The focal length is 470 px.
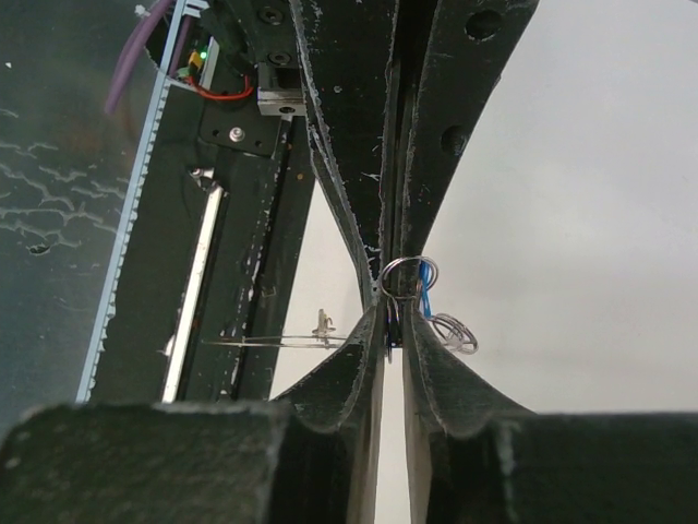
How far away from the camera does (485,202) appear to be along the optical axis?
511 mm

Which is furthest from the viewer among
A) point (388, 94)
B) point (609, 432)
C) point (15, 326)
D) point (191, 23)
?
point (191, 23)

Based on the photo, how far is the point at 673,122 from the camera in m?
0.555

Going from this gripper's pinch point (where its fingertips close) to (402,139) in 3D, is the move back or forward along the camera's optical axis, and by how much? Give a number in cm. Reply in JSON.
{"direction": "back", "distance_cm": 2.3}

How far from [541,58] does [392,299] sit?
0.505m

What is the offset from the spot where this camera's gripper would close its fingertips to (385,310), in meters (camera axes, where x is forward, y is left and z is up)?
(0.000, 0.002, 0.002)

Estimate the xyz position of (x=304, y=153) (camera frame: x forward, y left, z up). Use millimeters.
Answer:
(501, 45, 114)

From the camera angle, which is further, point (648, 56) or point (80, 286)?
point (648, 56)

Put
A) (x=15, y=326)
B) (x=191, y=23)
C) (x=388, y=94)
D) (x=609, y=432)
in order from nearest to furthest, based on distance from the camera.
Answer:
1. (x=609, y=432)
2. (x=388, y=94)
3. (x=15, y=326)
4. (x=191, y=23)

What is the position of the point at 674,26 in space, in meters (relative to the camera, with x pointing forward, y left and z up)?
(0.564, -0.423, 0.306)

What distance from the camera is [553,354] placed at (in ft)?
1.680

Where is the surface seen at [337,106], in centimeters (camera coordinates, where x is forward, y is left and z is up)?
(11.5, 0.2, 3.8)

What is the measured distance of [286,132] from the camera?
1.578 feet

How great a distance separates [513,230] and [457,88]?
1.423ft

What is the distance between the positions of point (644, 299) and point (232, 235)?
478 mm

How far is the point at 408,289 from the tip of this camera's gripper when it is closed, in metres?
0.010

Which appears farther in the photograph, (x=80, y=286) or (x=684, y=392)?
(x=684, y=392)

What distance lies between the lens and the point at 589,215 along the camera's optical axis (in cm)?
52.9

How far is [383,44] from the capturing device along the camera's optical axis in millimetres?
101

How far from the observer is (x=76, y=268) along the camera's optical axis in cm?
44.4

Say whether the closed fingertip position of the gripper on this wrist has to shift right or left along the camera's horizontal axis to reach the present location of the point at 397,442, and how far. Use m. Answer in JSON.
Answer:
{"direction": "right", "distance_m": 0.037}

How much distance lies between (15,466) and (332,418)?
41mm

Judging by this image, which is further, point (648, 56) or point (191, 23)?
point (648, 56)

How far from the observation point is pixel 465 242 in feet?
1.656

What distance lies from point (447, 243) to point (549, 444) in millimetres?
482

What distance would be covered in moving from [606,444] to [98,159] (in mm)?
498

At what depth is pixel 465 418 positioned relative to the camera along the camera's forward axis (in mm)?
67
